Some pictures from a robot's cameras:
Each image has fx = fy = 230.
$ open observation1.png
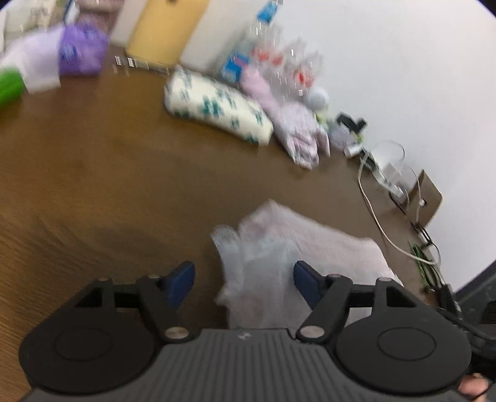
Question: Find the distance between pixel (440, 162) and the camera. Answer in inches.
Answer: 34.1 in

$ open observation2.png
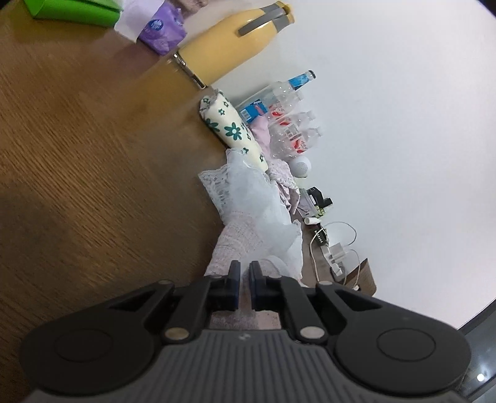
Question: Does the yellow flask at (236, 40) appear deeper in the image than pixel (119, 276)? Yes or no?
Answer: Yes

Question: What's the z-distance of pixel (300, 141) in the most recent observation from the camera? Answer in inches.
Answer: 29.0 in

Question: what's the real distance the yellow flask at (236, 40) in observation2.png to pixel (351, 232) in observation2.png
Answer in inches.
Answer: 36.7 in

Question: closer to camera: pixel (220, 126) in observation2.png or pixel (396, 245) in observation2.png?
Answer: Pixel (220, 126) in observation2.png

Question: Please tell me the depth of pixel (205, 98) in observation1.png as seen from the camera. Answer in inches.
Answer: 11.9 in

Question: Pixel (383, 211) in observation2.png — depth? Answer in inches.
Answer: 38.4 in

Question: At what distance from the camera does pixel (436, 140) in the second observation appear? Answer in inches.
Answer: 29.8 in

